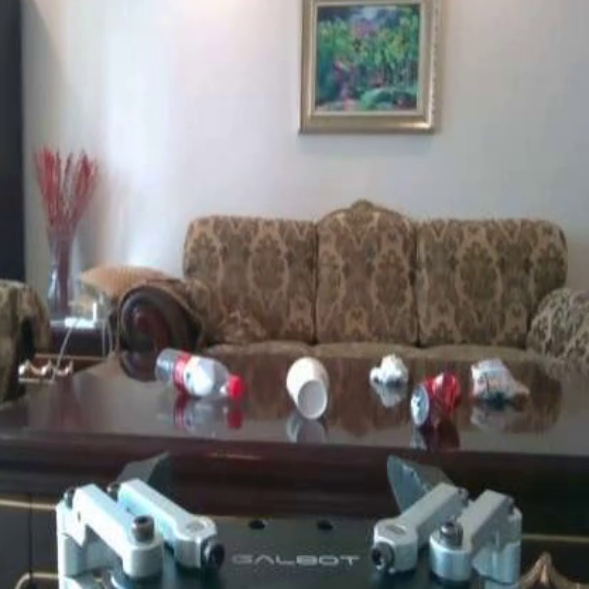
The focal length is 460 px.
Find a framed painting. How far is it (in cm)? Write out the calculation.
Pixel: (369, 58)
Endpoints: (301, 56), (438, 56)
Size in pixels = 438 − 301 = 137 px
Actual size ≈ 83.7 cm
Depth = focal length × actual size / size in pixels = 460 × 83.7 / 137 = 281.0 cm
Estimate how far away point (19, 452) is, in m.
0.78
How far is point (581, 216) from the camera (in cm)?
275.2
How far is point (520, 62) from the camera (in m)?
2.76
